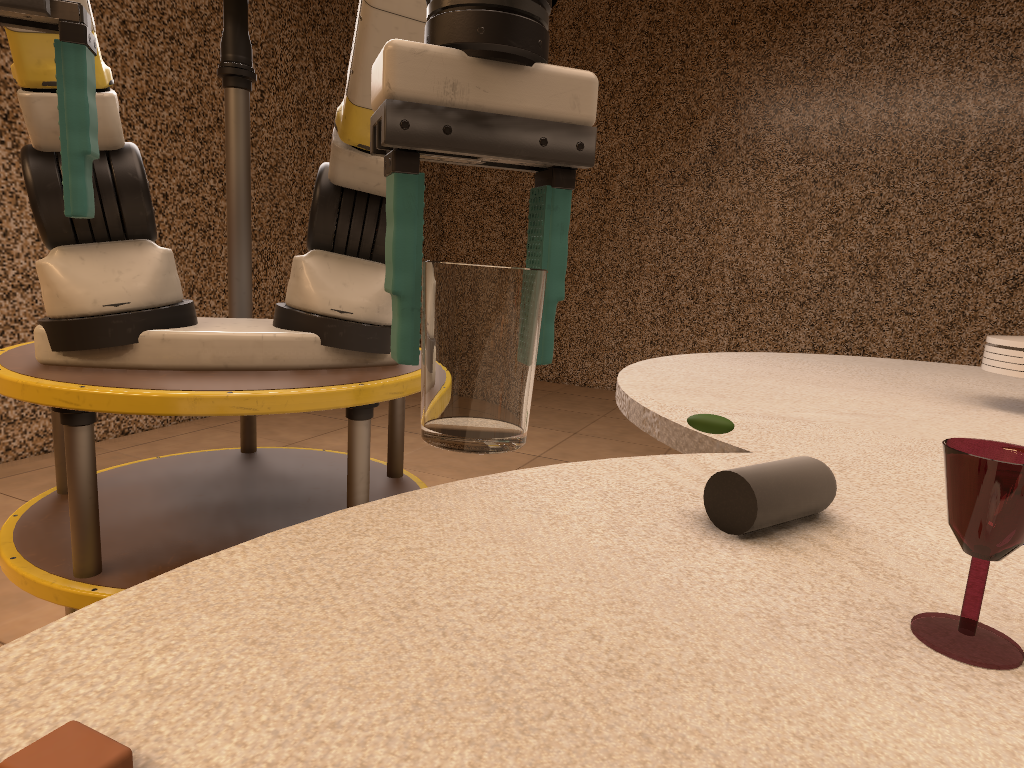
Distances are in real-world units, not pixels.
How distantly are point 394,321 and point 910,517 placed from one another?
0.741 meters

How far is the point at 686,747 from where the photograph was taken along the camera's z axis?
398 mm

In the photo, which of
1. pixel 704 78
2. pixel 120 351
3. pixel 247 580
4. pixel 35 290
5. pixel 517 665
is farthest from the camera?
pixel 704 78

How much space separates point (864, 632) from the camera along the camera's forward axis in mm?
541

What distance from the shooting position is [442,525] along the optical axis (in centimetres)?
70.6

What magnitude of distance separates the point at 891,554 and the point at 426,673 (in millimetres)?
518

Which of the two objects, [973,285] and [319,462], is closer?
[319,462]

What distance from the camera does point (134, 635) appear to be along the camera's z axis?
0.478 metres

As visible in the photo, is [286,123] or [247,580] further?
[286,123]

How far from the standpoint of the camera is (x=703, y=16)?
197.94 inches

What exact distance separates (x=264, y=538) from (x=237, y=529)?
0.933 feet

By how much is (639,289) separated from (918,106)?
2261mm

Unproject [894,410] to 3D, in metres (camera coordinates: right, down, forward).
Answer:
(0.839, 0.058, 1.466)

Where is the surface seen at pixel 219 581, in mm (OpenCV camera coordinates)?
(-246, 166, 561)

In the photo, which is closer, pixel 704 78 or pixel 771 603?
pixel 771 603

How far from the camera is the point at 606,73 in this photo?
5.386m

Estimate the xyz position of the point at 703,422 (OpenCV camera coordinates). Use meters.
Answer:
(0.202, 0.041, 0.704)

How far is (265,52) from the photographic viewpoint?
162.28 inches

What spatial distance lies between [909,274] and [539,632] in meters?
5.124

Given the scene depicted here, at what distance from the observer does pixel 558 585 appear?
0.589m

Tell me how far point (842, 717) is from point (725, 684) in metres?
0.073

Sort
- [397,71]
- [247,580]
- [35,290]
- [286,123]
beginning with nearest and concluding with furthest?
[397,71], [247,580], [35,290], [286,123]

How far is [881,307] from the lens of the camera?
15.775 feet
